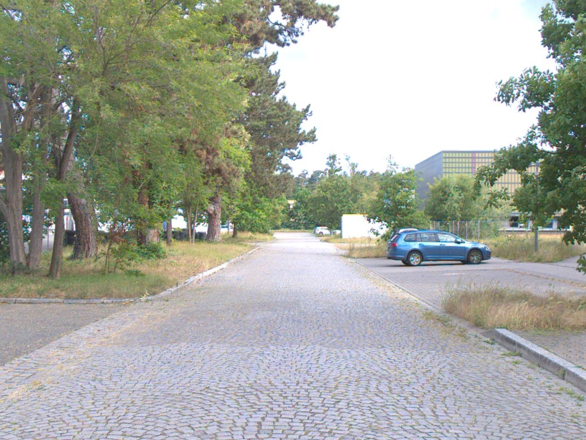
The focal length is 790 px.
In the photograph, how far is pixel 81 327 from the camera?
12.7 m

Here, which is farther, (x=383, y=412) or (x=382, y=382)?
(x=382, y=382)

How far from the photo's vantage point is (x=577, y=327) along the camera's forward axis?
38.0 ft

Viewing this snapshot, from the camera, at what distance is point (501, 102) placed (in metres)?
14.7

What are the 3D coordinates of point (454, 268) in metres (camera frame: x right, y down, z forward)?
(6.35, 1.84, 31.08)

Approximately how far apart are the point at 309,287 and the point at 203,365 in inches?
487

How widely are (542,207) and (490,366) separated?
5.57m

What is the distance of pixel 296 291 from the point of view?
19.4 meters

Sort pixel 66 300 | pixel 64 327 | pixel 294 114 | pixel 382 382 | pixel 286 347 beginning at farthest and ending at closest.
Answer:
pixel 294 114 → pixel 66 300 → pixel 64 327 → pixel 286 347 → pixel 382 382

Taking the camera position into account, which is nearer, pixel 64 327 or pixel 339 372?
pixel 339 372

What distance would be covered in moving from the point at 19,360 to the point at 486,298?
782 cm

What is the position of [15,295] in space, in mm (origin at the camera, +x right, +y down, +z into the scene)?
(-5834, 1510, 16372)

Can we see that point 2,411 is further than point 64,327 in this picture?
No

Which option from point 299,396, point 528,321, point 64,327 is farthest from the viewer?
point 64,327

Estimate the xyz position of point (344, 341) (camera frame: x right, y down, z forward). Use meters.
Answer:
(0.71, 1.60, 10.80)

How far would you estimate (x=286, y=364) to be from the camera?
892 centimetres

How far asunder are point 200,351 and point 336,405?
3.26 meters

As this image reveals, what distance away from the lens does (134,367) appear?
883cm

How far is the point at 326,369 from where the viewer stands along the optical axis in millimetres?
8667

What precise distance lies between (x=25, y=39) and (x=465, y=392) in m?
11.9

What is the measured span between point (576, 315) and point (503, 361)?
2647 millimetres

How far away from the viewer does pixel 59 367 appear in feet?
29.9

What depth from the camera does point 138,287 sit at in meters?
18.5
